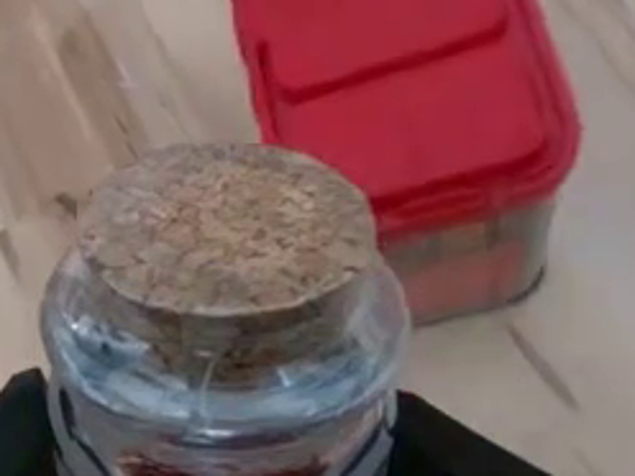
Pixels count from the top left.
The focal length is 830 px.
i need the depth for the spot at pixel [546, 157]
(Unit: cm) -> 13.7
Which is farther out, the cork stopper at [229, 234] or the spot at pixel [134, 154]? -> spot at pixel [134, 154]
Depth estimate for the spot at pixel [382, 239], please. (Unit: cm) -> 14.0
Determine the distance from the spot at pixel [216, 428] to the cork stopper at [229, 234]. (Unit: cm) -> 1.9
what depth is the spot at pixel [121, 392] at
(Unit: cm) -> 7.6
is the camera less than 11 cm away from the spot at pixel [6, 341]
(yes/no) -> no
